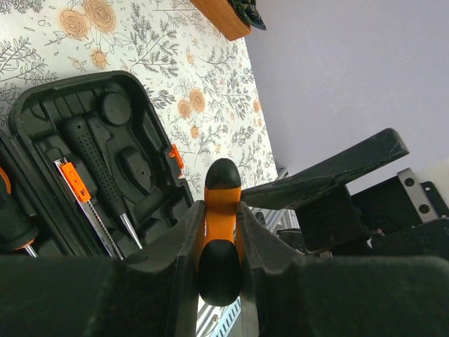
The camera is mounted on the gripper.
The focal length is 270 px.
Taking rightward in the camera view as positive, is the sideways position of the black ribbed handle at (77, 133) minus that of the gripper negative or positive?
Answer: negative
If someone wants the gripper to touch the black ribbed handle, which way, right or left, should they move it in the camera's view?
Answer: left
